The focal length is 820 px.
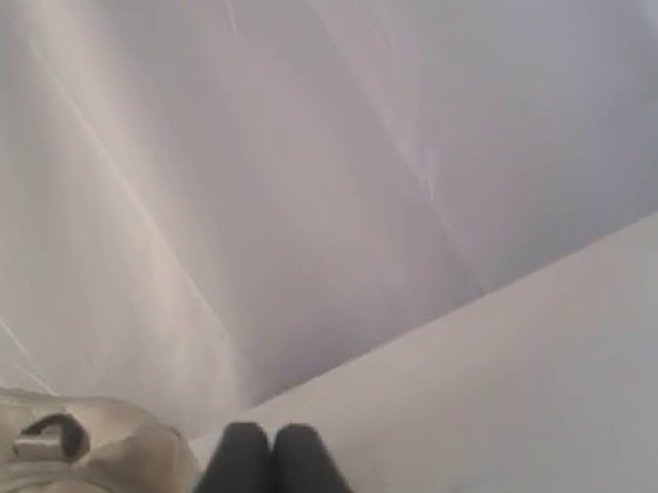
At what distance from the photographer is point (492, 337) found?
2.187 feet

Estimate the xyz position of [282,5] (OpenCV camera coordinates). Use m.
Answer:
(-0.043, -0.217, 0.749)

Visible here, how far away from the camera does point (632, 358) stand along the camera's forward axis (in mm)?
544

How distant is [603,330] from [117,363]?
50.8cm

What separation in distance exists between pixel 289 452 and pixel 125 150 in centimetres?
72.8

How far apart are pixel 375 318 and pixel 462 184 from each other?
0.157 metres

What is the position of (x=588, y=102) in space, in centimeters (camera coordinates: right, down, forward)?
(23.0, -12.8, 76.3)

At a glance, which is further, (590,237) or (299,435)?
(590,237)

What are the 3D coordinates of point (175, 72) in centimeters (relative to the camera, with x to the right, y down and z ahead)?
(-14.4, -16.4, 77.0)

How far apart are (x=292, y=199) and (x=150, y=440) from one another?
1.193 ft

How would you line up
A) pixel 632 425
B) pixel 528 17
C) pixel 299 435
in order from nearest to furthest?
pixel 299 435
pixel 632 425
pixel 528 17

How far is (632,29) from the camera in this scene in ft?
2.440

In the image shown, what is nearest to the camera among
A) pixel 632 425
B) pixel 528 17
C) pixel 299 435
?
pixel 299 435

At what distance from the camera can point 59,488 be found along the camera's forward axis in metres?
0.462

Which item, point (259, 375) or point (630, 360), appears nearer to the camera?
point (630, 360)

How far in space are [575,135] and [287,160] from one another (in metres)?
0.262

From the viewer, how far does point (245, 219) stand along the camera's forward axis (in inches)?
31.62

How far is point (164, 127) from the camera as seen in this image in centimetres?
78.4

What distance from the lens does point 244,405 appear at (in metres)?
0.864

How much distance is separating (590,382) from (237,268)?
384mm

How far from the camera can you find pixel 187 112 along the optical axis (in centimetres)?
77.9

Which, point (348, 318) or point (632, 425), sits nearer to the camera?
point (632, 425)

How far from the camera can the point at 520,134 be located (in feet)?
2.534
